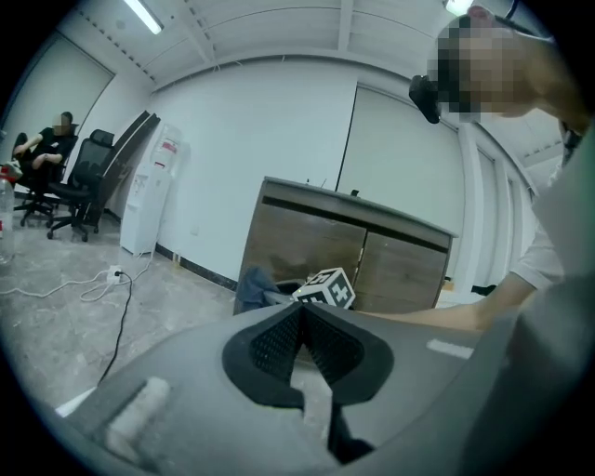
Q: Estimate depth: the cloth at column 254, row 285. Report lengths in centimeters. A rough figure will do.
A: The cloth at column 254, row 285 appears at a camera distance of 31 centimetres.
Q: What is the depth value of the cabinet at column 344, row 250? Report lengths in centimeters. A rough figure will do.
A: The camera is separated from the cabinet at column 344, row 250 by 43 centimetres.
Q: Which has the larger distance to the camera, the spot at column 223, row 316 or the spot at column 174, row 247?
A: As for the spot at column 223, row 316 and the spot at column 174, row 247, the farther away is the spot at column 174, row 247.
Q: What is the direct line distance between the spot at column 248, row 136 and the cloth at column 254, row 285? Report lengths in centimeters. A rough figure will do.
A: Taking depth into account, the spot at column 248, row 136 and the cloth at column 254, row 285 are 127 centimetres apart.
